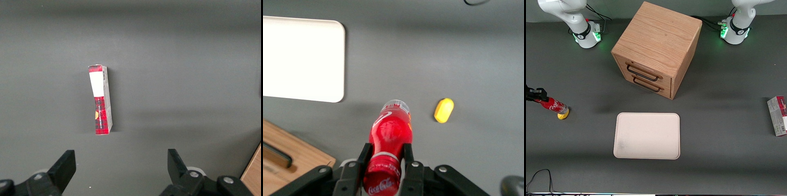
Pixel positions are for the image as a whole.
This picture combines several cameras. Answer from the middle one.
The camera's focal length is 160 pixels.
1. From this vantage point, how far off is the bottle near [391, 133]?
Approximately 15.3 centimetres.
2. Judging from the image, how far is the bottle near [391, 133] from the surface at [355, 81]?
Approximately 41.3 centimetres.
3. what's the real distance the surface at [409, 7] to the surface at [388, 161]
Roughly 49.1 centimetres in a straight line.
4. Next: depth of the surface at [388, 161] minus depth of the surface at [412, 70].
Looks like -40.3 centimetres.
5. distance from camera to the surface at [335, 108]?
I'd say 55.6 centimetres.
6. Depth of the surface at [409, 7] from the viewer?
That's 48.0 centimetres.
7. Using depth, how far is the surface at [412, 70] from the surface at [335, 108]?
Just about 30.0 centimetres.
